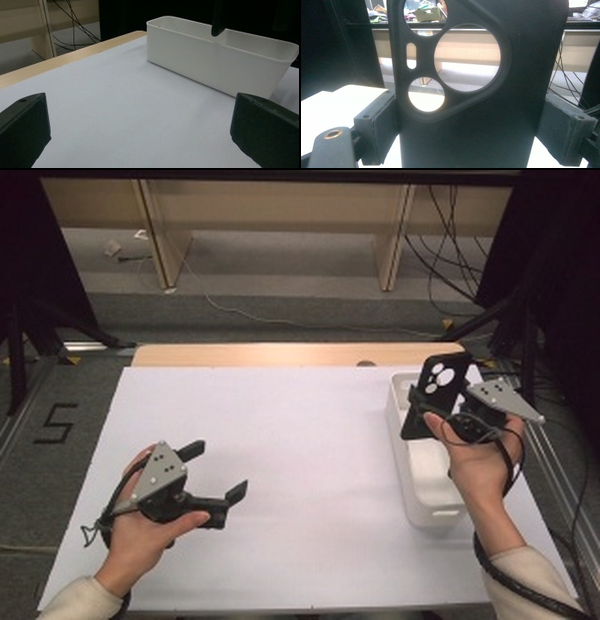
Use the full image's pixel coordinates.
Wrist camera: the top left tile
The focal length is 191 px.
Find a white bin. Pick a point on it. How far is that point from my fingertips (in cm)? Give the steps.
Where the fingertips would meet: at (141, 98), depth ~ 11.4 cm
White bin: at (220, 59), depth ~ 33.9 cm
Forward = object depth - fingertip depth = 33.9 - 11.4 = 22.5 cm
Right of the fingertips ~ 16.2 cm
Down from the fingertips ~ -5.4 cm
Straight-line distance = sqrt(forward**2 + right**2 + down**2) = sqrt(22.5**2 + 16.2**2 + (-5.4)**2) = 28.2 cm
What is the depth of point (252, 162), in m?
0.247
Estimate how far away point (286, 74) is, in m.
0.443
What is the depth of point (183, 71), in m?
0.407
